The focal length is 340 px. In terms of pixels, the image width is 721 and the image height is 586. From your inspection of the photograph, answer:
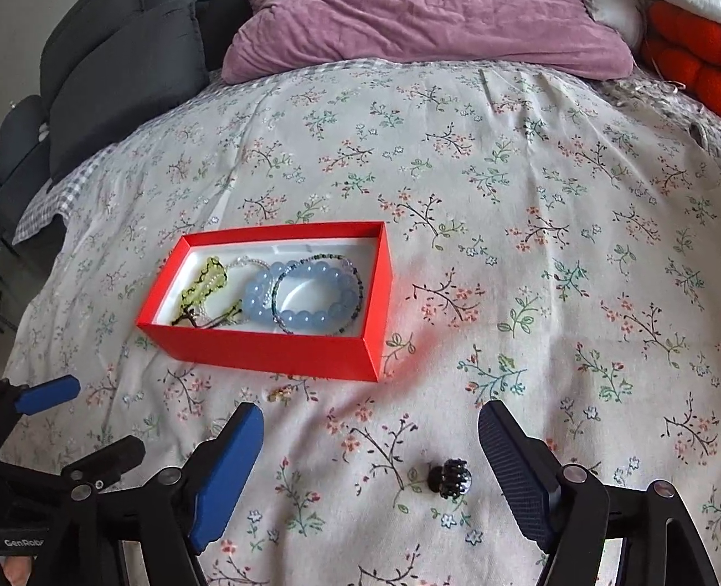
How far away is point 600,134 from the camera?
28.4cm

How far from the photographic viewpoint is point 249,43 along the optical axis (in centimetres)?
53.0

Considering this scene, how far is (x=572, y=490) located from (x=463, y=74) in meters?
0.505

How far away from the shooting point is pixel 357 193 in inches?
12.64

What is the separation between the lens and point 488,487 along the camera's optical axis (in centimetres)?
16.4

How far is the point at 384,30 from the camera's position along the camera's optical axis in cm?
48.3

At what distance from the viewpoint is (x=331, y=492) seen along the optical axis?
0.178m

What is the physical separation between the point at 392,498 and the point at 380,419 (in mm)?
49

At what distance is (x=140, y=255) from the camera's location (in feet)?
1.169

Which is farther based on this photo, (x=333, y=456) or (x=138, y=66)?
(x=138, y=66)

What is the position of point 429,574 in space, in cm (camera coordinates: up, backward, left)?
(-15.3, -13.7, -3.7)

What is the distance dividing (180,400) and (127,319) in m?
0.129

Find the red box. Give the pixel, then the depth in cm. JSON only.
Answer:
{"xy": [271, 343], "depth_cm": 19.7}

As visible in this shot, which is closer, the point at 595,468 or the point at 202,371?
the point at 595,468

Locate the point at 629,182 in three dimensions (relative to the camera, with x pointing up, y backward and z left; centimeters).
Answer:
(12.4, -26.5, -28.1)

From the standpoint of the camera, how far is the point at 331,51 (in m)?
0.518

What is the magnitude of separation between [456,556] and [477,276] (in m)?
0.195

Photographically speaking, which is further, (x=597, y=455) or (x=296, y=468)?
(x=296, y=468)
